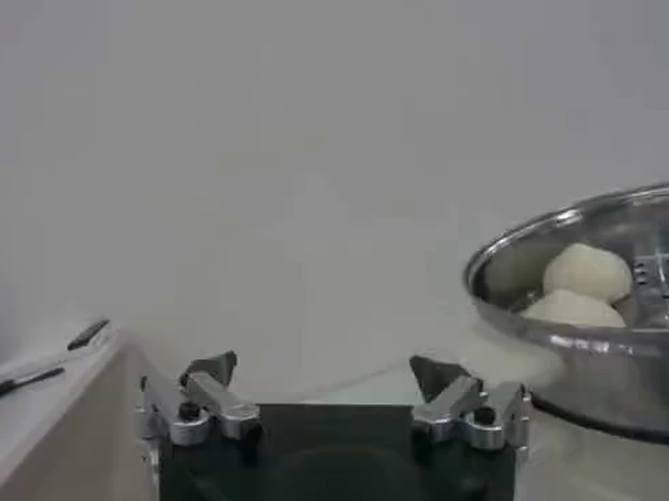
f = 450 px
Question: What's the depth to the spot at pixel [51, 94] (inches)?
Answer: 25.1 inches.

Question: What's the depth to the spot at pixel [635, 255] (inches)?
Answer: 18.7 inches.

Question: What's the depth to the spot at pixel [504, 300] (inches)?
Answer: 18.0 inches.

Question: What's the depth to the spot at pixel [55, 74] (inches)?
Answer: 24.9 inches.

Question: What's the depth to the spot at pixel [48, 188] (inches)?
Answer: 26.1 inches.

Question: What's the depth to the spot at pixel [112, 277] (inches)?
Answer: 27.3 inches.

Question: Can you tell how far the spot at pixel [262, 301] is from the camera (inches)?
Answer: 27.9 inches.

